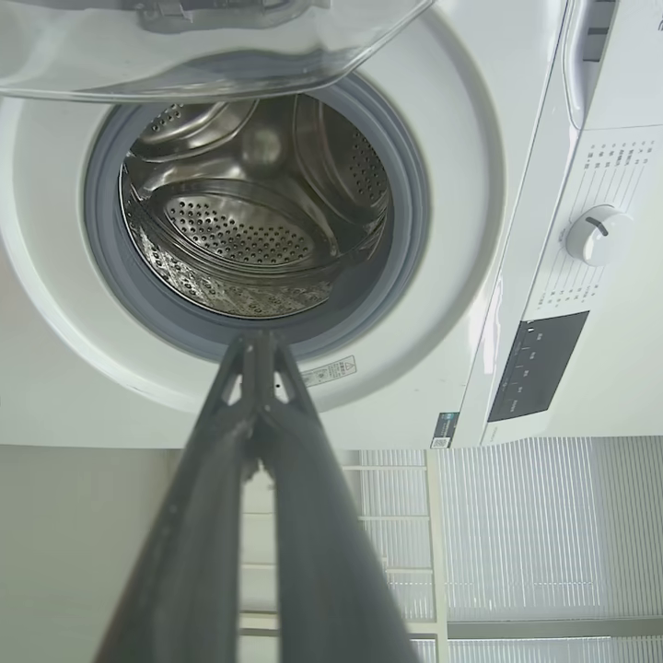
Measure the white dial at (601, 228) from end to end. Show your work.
Actual size ≈ 5.6 cm
Edge pixels: (585, 262), (612, 207)
Size in pixels = sqrt((612 - 585)^2 + (262 - 207)^2) = 61 px
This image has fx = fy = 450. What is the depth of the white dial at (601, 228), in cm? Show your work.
Depth = focal length * actual size / size in pixels = 450 * 5.6 / 61 = 41.3 cm
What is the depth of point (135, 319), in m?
0.526
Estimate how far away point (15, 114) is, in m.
0.399
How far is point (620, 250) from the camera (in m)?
0.429
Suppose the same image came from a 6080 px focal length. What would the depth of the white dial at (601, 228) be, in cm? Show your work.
Depth = focal length * actual size / size in pixels = 6080 * 5.6 / 61 = 558.2 cm
